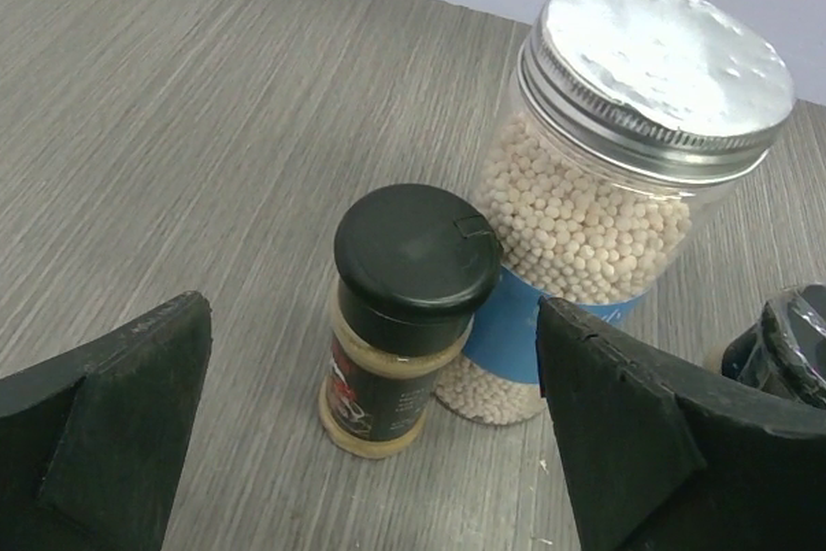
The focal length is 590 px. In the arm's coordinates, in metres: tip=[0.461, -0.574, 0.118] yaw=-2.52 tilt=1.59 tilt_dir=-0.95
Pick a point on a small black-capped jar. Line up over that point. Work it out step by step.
Small black-capped jar: pixel (417, 246)
Going straight down, the gripper lands at: (372, 306)
Error right in the image ~ 0.009 m
Error up in the image ~ 0.006 m
Image right, in the arm's axes = (cos(yaw), sin(yaw)) = (cos(-2.52), sin(-2.52)) = (-0.813, -0.582)
Image up, in the arm's axes = (-sin(yaw), cos(yaw)) = (0.582, -0.813)
Move = error right * image right + error up * image up = 0.009 * (-0.813, -0.582) + 0.006 * (0.582, -0.813) = (-0.004, -0.010) m
Target = tip + move = (0.461, -0.574) + (-0.004, -0.010) = (0.457, -0.584) m
Distance to move = sqrt((-0.004)**2 + (-0.010)**2) = 0.011 m
Lined up before moving (within 0.02 m)? 0.011 < 0.02, so yes
